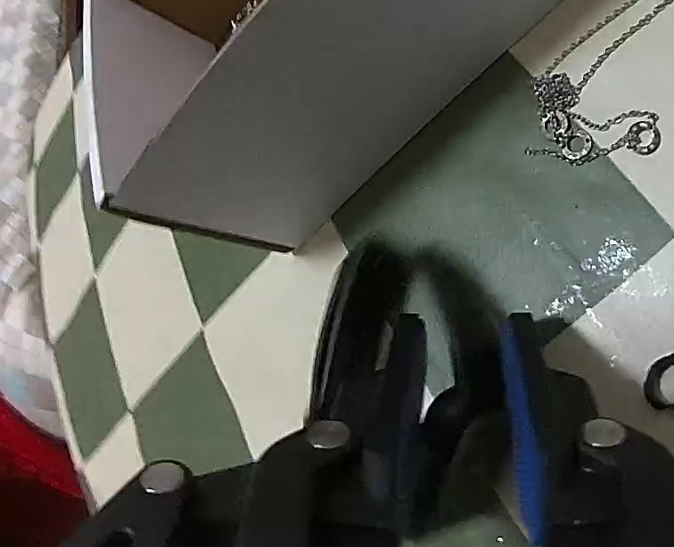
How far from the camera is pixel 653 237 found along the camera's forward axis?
0.361 ft

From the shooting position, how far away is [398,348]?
0.113 meters

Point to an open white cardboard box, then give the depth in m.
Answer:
[386, 10], 0.112 m

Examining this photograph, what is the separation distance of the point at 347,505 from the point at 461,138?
0.348 ft

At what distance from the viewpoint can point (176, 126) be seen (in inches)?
4.61

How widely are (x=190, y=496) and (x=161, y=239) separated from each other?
177mm

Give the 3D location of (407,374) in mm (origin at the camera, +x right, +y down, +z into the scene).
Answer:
(13, 20, 104)

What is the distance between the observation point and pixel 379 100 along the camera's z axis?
137mm

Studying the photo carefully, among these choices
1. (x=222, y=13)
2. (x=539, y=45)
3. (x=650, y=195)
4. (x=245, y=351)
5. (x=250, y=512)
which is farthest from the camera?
(x=222, y=13)

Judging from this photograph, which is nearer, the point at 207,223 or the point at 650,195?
the point at 650,195

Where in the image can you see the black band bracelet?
[359, 295]

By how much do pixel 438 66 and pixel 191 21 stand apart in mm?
133

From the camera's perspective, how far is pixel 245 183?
0.143m

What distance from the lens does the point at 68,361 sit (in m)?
0.299

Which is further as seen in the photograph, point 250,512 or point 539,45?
point 539,45

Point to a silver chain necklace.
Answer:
(554, 95)

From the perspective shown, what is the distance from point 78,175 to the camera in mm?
318

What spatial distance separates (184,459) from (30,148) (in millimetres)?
327

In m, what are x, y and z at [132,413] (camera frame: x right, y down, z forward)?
(-0.099, 0.068, 0.244)

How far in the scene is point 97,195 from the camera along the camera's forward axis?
0.427ft
